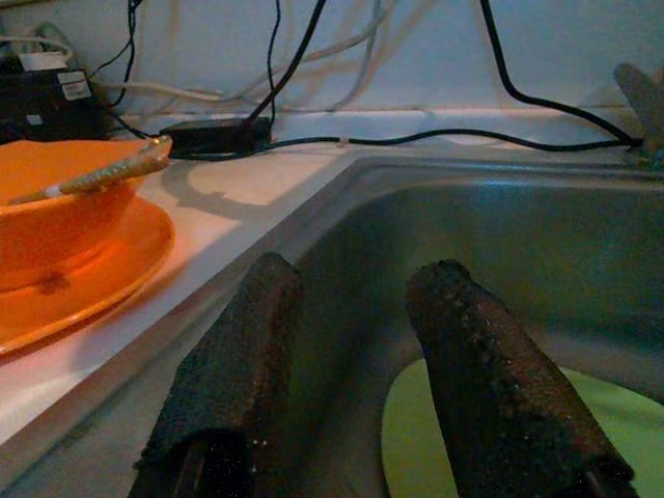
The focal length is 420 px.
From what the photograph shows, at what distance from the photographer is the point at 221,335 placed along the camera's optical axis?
0.069 meters

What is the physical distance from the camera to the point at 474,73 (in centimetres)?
40.7

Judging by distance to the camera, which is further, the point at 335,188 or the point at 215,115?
the point at 215,115

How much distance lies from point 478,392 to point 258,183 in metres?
0.354

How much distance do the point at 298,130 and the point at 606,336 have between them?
385 millimetres

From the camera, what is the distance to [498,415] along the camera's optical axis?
63 mm

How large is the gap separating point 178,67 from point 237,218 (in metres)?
0.319

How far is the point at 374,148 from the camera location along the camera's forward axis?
453mm

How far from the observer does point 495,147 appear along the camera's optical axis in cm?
41.5

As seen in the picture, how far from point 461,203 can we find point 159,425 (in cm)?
34.0

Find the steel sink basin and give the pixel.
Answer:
[538, 270]

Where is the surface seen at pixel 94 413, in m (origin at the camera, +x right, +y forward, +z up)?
(-0.091, 0.159, -0.065)

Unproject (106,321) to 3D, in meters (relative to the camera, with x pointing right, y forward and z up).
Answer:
(-0.117, 0.213, -0.039)

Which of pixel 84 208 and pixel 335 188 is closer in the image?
pixel 84 208

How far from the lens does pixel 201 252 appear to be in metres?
0.278

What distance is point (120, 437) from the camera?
149mm

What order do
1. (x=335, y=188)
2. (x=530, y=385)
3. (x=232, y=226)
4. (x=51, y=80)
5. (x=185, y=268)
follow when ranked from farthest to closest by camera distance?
(x=51, y=80)
(x=335, y=188)
(x=232, y=226)
(x=185, y=268)
(x=530, y=385)

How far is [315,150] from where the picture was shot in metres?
0.475
